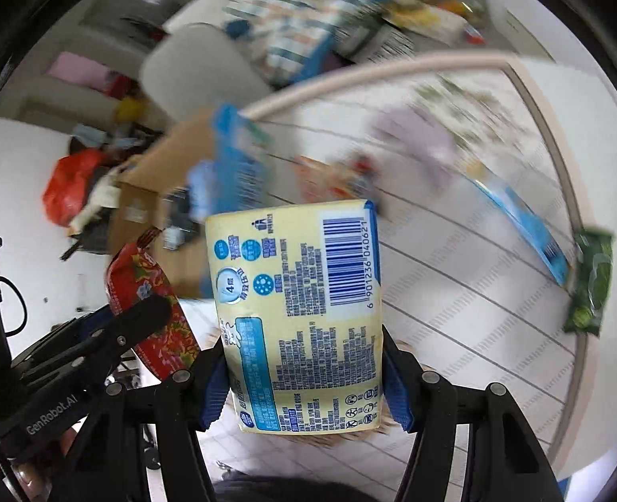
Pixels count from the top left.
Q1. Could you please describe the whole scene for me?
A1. A black gripper is holding a pale yellow package with blue print and a barcode above a white table with dark lines. Several colourful packets lie on the table, and a cardboard box stands near its edge. A grey chair and assorted clutter can be seen in the background.

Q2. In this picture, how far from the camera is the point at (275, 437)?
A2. approx. 0.285 meters

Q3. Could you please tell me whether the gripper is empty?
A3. No, the gripper is holding a package.

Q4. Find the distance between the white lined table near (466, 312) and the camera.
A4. approx. 0.210 meters

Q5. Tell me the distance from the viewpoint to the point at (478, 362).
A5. approx. 0.195 meters

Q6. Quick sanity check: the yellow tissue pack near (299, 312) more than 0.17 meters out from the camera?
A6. no

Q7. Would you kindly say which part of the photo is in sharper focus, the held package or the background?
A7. The held package is in sharper focus, while the background looks blurry.

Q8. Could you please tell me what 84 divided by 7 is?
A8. It is 12.

